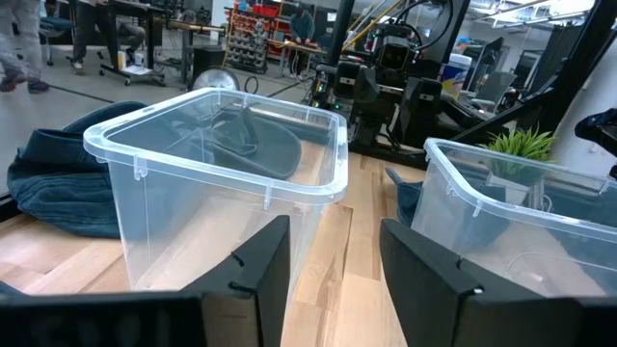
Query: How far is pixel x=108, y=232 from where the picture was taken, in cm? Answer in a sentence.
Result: The distance from the camera to pixel x=108, y=232 is 33 centimetres.
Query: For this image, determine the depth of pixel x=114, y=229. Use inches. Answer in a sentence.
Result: Pixel x=114, y=229 is at a depth of 13 inches.
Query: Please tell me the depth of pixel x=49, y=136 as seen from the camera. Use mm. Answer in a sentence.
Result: Pixel x=49, y=136 has a depth from the camera of 345 millimetres.
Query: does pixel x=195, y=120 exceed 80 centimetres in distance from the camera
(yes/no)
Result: No.
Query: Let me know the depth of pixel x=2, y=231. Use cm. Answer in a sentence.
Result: From the lens, pixel x=2, y=231 is about 30 centimetres away.
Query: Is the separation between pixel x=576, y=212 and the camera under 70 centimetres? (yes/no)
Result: Yes.
